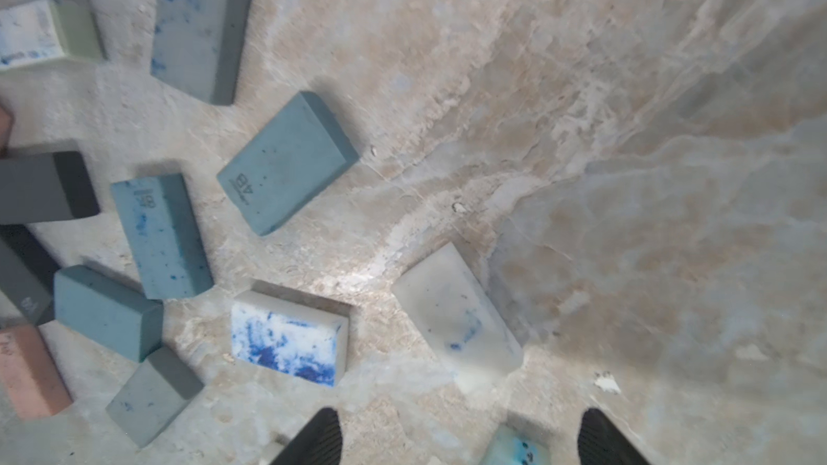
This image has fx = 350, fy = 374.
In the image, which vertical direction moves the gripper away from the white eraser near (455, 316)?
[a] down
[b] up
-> a
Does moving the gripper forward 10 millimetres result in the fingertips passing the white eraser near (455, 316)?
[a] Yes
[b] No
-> b
